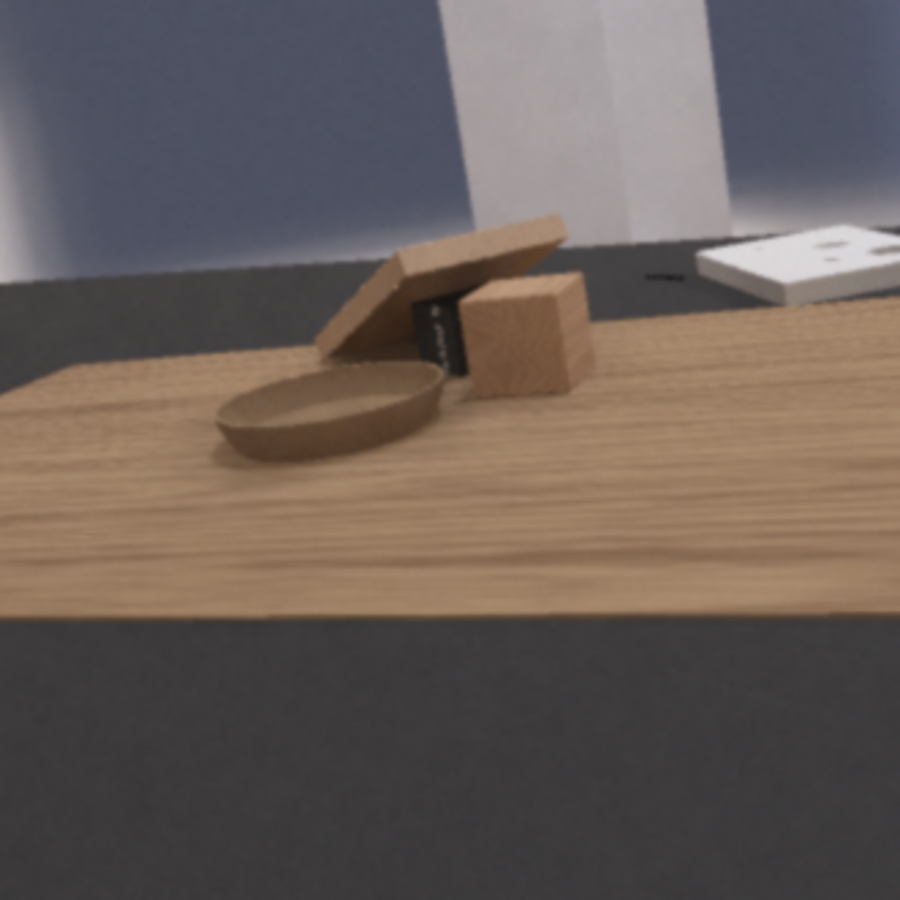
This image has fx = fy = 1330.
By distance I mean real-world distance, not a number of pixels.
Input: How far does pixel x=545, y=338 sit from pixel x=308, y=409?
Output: about 0.106 metres
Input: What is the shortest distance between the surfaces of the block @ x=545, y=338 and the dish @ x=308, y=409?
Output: about 0.012 metres
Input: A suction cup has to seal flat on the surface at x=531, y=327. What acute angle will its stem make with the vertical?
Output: about 90°
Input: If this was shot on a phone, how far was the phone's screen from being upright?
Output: about 16°
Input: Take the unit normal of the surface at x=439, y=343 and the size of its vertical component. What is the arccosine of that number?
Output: about 90°
